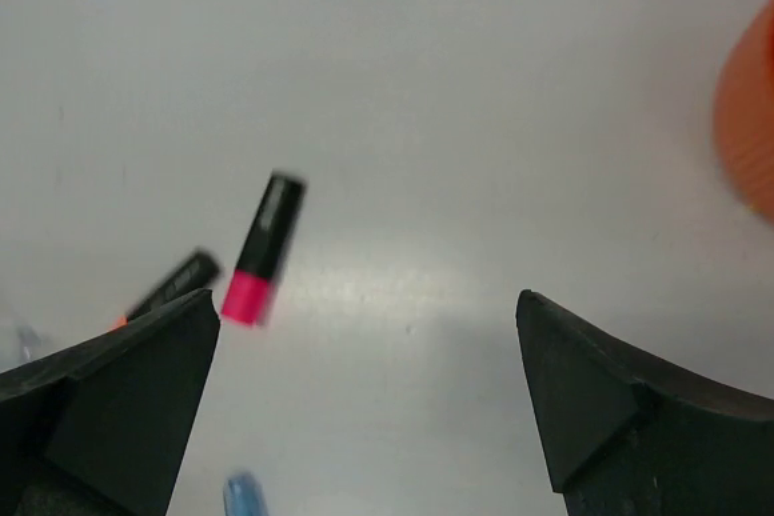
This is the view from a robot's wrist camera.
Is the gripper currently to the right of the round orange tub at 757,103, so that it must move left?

no

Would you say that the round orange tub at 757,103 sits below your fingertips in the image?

No.

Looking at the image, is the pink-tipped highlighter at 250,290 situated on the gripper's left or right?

With the gripper as reference, the pink-tipped highlighter at 250,290 sits to the left.

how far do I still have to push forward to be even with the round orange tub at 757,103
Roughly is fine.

The remaining forward travel before the fingers are even with the round orange tub at 757,103 is 0.11m.

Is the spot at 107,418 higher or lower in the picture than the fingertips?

In the picture, the spot at 107,418 appears lower than the fingertips.

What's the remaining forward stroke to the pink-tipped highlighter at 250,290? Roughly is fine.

Counting only the direction the gripper points, the pink-tipped highlighter at 250,290 is ahead of the jaw tips by 0.11m.

